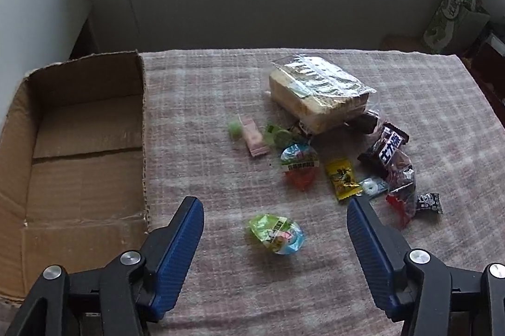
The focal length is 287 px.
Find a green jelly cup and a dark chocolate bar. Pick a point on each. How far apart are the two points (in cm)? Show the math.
Green jelly cup: pixel (278, 233), depth ≈ 23.8 cm
Dark chocolate bar: pixel (387, 144), depth ≈ 32.1 cm
Gap across the image ≈ 14.9 cm
Depth gap = 32.1 − 23.8 = 8.3 cm
Total distance = √(gap across the image² + depth gap²) = √(14.9² + 8.3²) = 17.1 cm
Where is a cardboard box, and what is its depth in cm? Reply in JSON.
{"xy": [73, 154], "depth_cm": 25.8}
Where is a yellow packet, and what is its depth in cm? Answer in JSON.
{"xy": [343, 179], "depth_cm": 29.6}
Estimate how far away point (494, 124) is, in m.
0.41
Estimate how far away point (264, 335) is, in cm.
19.9
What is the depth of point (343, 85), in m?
0.30
